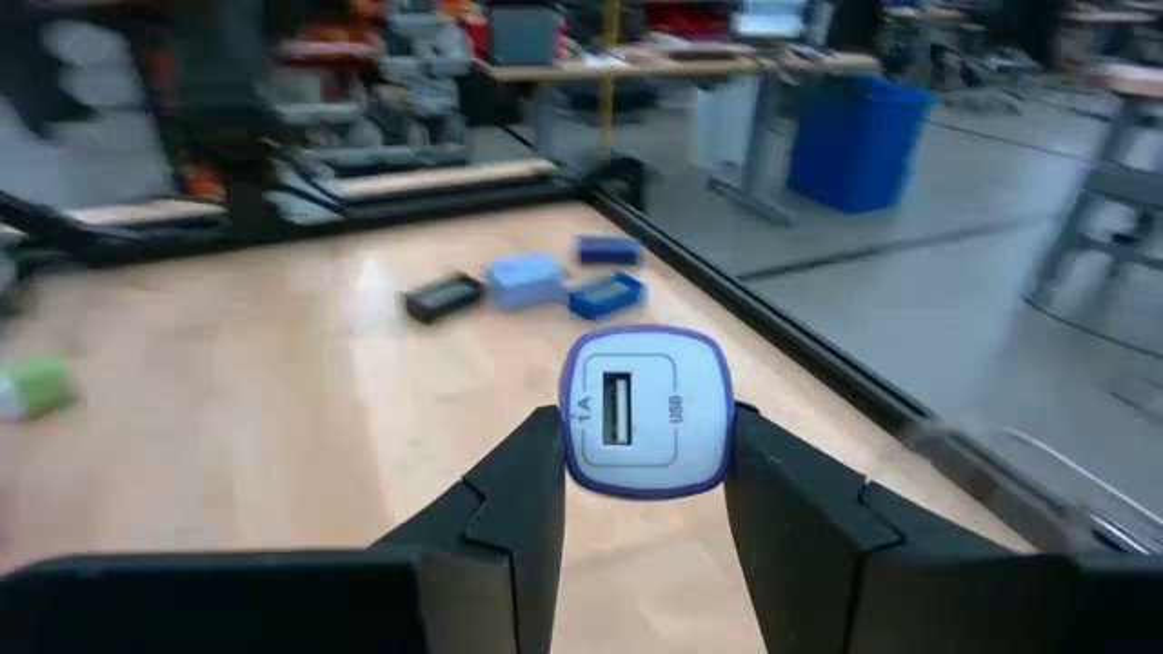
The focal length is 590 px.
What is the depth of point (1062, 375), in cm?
182.4
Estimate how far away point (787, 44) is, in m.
2.44
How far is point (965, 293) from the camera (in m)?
2.26
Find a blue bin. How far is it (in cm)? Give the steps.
Pixel: (854, 140)
Endpoints: (797, 121), (910, 159)
Size in the image = sqrt((910 - 797)**2 + (159 - 121)**2) = 119 px
Physical size ~ 58.3 cm
Depth = focal length * physical size / size in the image = 590 * 58.3 / 119 = 289.1 cm
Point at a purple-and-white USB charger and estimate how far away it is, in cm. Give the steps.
Pixel: (647, 409)
Endpoints: (560, 412), (735, 412)
Size in the image = 735 - 560 = 175 px
Physical size ~ 2.9 cm
Depth = focal length * physical size / size in the image = 590 * 2.9 / 175 = 9.8 cm
